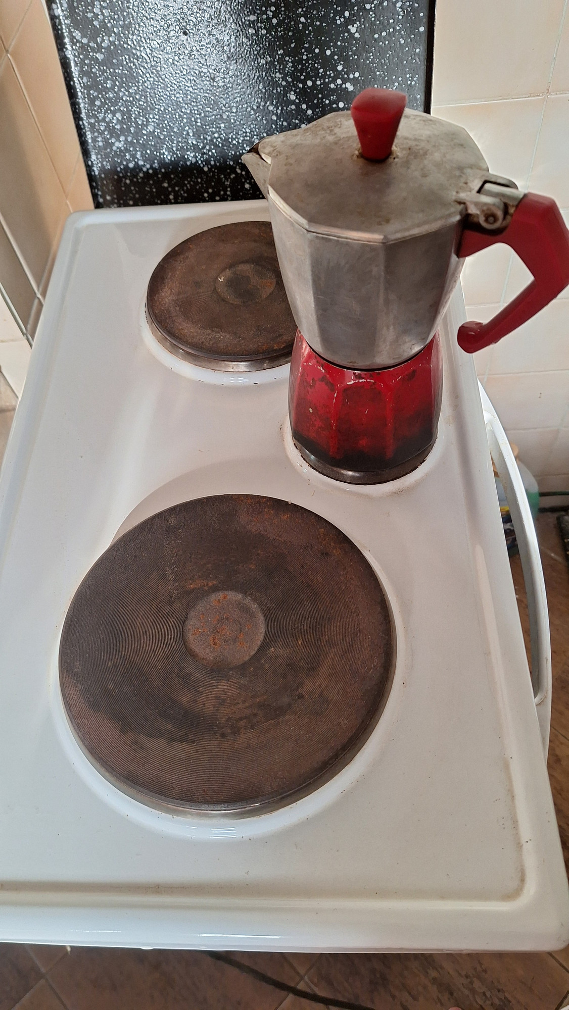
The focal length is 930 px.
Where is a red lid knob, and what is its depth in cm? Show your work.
Position in the image: (377, 120)
Opposite edges: (372, 160), (381, 88)
Apparent size = sqrt((381 - 372)^2 + (160 - 88)^2) = 73 px
Actual size ≈ 3.4 cm
Distance = focal length * actual size / apparent size = 930 * 3.4 / 73 = 43.3 cm
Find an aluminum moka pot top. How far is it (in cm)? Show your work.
Position in the image: (370, 223)
Opposite edges: (358, 366), (382, 90)
Apparent size = sqrt((382 - 358)^2 + (366 - 90)^2) = 277 px
Actual size ≈ 13.4 cm
Distance = focal length * actual size / apparent size = 930 * 13.4 / 277 = 45.0 cm
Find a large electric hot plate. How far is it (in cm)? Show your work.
Position in the image: (226, 655)
Opposite edges: (72, 722), (381, 589)
Apparent size = sqrt((381 - 72)^2 + (722 - 589)^2) = 336 px
Actual size ≈ 17.8 cm
Distance = focal length * actual size / apparent size = 930 * 17.8 / 336 = 49.3 cm
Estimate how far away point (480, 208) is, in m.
0.425
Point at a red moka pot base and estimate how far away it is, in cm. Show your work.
Position in the image: (365, 413)
Opposite edges: (290, 415), (439, 411)
Apparent size = sqrt((439 - 290)^2 + (415 - 411)^2) = 149 px
Actual size ≈ 8.8 cm
Distance = focal length * actual size / apparent size = 930 * 8.8 / 149 = 54.9 cm
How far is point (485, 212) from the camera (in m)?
0.427
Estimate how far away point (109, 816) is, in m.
0.465
